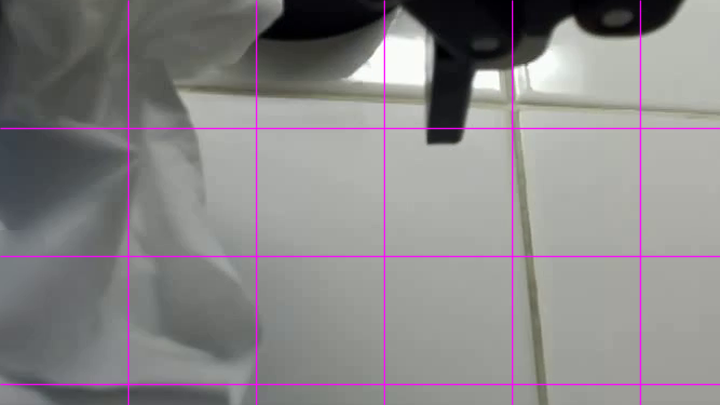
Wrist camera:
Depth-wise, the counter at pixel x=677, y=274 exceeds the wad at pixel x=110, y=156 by 41 millimeters.
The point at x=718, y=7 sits 283 millimeters from the camera.
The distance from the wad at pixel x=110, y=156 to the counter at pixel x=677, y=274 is 160 millimeters.
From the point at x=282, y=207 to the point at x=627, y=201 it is 105 millimeters.
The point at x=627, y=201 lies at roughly 240 millimeters from the camera.
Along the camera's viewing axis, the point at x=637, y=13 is 108 millimeters out.
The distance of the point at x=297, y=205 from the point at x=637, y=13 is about 138 millimeters.
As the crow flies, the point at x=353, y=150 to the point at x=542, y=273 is 67 millimeters.
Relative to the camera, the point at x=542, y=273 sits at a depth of 226 millimeters.
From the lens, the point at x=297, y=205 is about 231 millimeters away.
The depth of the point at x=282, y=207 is 230 millimeters.
